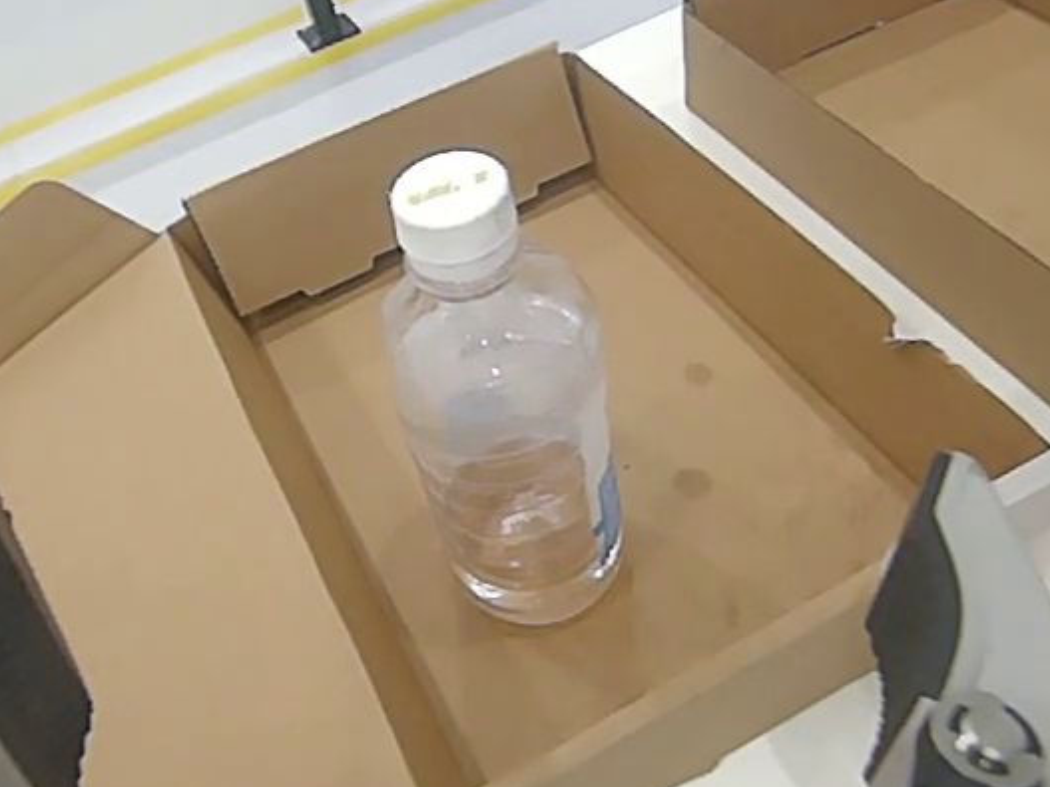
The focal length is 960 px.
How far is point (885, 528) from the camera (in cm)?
35.2
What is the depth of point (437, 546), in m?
0.385
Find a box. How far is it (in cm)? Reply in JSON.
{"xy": [182, 421], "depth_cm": 37.4}
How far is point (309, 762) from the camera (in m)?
0.273
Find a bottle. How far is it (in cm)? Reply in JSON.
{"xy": [491, 325], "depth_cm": 25.1}
